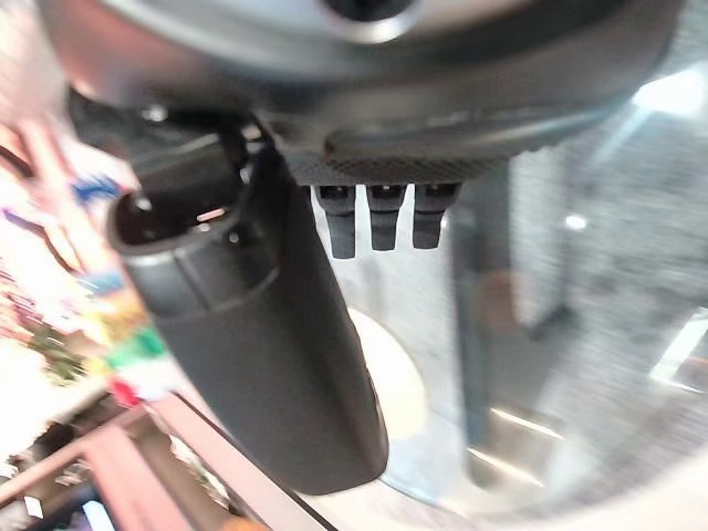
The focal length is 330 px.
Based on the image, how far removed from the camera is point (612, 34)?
0.04 meters

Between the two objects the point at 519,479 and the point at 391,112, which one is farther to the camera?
the point at 519,479

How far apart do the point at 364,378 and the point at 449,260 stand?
20.2 cm

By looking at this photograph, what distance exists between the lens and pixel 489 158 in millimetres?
60

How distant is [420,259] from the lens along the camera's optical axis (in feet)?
0.95

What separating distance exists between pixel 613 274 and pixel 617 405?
0.10m

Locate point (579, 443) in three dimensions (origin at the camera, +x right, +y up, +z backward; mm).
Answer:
(189, -137, -274)

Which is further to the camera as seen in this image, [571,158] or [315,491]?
[571,158]

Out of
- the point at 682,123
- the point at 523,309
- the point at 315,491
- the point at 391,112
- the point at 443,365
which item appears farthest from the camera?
the point at 443,365

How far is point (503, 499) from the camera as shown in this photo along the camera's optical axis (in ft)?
1.19

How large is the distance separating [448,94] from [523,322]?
25.0 centimetres

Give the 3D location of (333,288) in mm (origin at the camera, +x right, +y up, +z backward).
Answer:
(-4, -2, -74)

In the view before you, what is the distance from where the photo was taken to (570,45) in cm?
4.2

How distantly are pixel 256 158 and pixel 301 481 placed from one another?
83mm

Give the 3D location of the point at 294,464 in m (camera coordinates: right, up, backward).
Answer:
(-0.014, -0.048, -0.085)

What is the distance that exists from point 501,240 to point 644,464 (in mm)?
201

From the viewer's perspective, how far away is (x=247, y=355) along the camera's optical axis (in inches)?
2.45

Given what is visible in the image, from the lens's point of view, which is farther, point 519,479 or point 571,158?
point 519,479

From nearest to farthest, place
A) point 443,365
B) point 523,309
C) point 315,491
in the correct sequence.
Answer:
point 315,491
point 523,309
point 443,365

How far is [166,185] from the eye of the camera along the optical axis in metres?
0.05

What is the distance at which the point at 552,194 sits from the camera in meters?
0.21

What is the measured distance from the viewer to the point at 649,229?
0.605 feet
